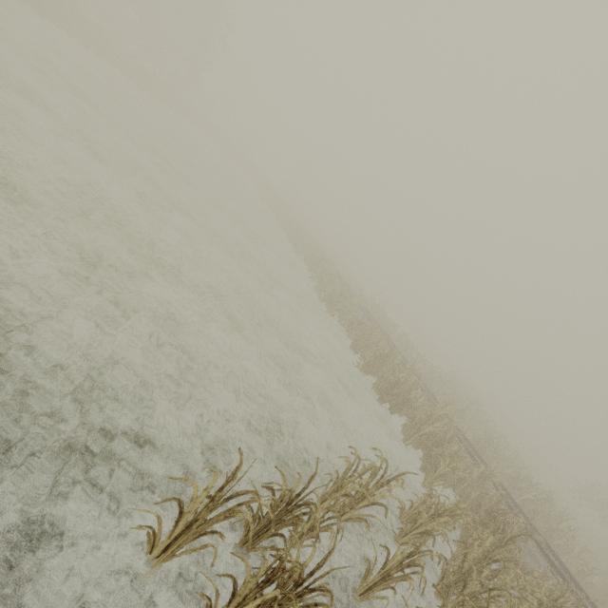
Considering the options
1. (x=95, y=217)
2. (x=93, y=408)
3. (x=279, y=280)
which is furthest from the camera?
(x=279, y=280)

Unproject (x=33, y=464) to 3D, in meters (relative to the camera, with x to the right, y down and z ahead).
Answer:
(-2.86, 1.69, 3.21)

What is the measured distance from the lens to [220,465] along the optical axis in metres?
4.89

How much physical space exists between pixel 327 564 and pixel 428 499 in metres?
2.78

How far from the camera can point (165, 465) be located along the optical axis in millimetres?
4250

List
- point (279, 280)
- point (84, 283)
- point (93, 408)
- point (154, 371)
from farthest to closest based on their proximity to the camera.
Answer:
1. point (279, 280)
2. point (84, 283)
3. point (154, 371)
4. point (93, 408)

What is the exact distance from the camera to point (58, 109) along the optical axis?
11594 millimetres

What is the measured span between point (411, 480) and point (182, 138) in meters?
31.9

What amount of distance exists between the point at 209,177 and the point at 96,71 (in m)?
10.1

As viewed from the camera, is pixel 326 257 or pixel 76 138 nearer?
pixel 76 138

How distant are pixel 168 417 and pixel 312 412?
4353mm

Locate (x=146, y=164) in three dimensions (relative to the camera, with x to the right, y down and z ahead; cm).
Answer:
(-760, -673, 1470)

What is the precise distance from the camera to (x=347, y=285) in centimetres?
2797

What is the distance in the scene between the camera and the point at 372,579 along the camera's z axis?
4.60m

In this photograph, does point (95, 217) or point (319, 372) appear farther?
point (319, 372)

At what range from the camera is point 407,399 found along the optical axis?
40.8ft

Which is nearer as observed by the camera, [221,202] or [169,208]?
[169,208]

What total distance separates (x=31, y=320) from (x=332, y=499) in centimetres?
564

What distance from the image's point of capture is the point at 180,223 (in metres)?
12.3
